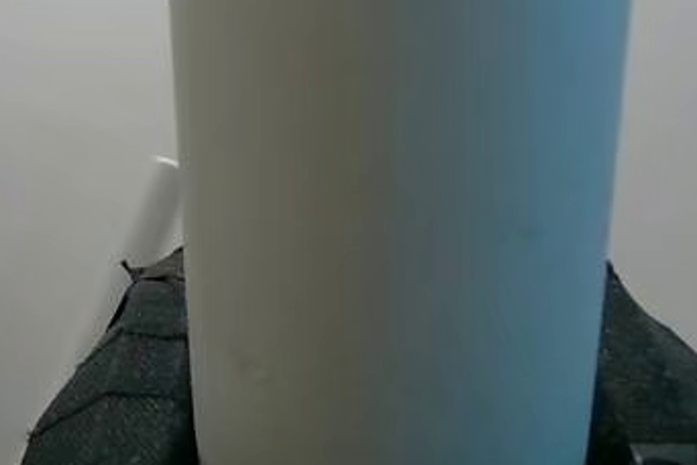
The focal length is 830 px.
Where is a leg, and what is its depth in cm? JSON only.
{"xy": [398, 145], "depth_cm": 5.4}
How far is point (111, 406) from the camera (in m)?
0.067
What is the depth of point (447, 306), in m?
0.055
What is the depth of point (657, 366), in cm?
6.8
